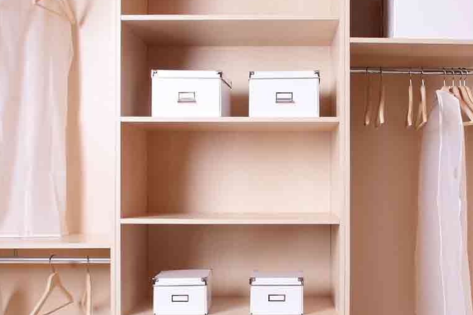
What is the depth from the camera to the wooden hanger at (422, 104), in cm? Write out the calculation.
Edges: (423, 75), (421, 128)
Actual size parallel to the image plane ≈ 21.8 cm
Apparent size = √((423 - 421)² + (128 - 75)²) = 53 px
Focal length ≈ 640 px
Depth = focal length × actual size / apparent size = 640 × 21.8 / 53 = 263.2 cm
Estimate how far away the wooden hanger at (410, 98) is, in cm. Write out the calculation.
Edges: (410, 74), (409, 127)
Actual size parallel to the image plane ≈ 21.3 cm
Apparent size = √((410 - 409)² + (127 - 74)²) = 53 px
Depth = focal length × actual size / apparent size = 640 × 21.3 / 53 = 257.2 cm
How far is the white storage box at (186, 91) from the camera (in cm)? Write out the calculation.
Edges: (150, 93), (230, 95)
Actual size parallel to the image plane ≈ 31.1 cm
Apparent size = √((230 - 150)² + (95 - 93)²) = 80 px
Depth = focal length × actual size / apparent size = 640 × 31.1 / 80 = 248.8 cm
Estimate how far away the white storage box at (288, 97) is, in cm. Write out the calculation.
Edges: (248, 94), (319, 94)
Actual size parallel to the image plane ≈ 28.2 cm
Apparent size = 319 - 248 = 71 px
Depth = focal length × actual size / apparent size = 640 × 28.2 / 71 = 254.2 cm
